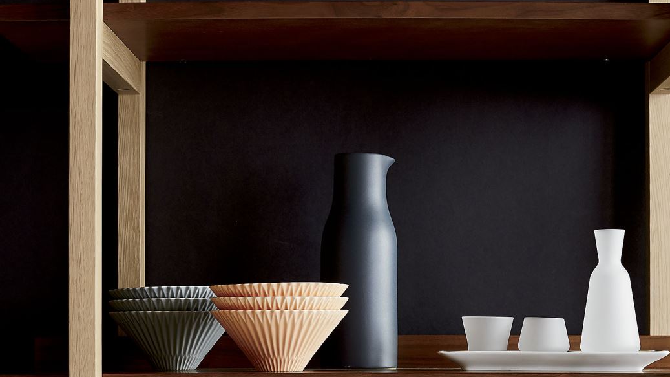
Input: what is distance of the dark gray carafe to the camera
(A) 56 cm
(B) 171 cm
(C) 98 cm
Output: (B) 171 cm
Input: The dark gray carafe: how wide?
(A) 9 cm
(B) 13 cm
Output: (A) 9 cm
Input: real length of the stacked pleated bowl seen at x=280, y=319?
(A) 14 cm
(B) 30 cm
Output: (A) 14 cm
